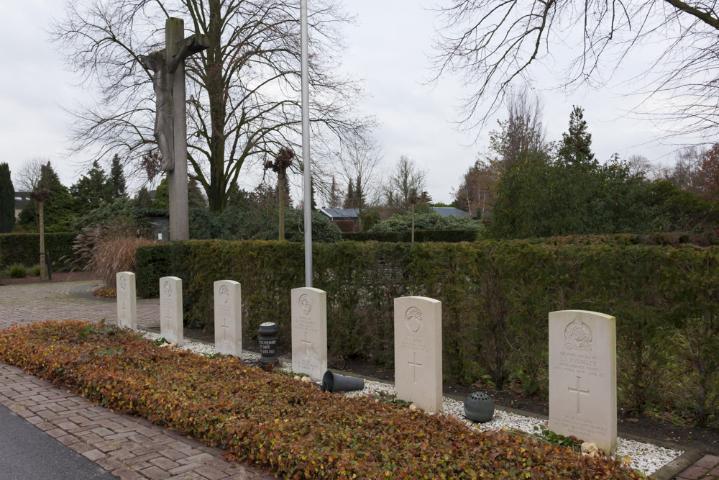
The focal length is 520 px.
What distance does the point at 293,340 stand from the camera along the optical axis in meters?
6.29

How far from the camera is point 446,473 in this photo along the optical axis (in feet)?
10.8

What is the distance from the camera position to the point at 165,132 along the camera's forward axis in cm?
1485

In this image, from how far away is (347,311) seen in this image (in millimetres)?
6727

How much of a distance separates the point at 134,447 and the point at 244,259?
4369 mm

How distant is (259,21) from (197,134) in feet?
15.1

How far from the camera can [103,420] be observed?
479cm

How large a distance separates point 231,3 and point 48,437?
17.4 m

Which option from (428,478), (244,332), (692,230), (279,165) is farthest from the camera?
(692,230)

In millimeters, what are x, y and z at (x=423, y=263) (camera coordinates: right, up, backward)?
(732, -273, -5934)

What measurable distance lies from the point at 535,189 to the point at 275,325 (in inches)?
360

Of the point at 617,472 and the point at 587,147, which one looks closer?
the point at 617,472

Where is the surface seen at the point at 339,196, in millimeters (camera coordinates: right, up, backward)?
(-781, 1643, -19656)

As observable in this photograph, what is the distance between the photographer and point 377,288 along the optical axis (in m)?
6.39

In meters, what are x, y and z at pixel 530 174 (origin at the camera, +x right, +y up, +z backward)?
(4.47, 1.71, -13.51)

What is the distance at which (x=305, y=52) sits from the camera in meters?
8.03

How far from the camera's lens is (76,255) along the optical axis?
80.1 ft

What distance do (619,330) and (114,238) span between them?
49.6 feet

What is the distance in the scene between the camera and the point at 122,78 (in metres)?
17.2

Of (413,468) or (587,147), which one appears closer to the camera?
(413,468)

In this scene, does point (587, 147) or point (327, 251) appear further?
point (587, 147)

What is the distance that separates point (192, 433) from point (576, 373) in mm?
3197

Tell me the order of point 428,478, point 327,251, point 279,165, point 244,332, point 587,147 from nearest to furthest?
1. point 428,478
2. point 327,251
3. point 244,332
4. point 279,165
5. point 587,147
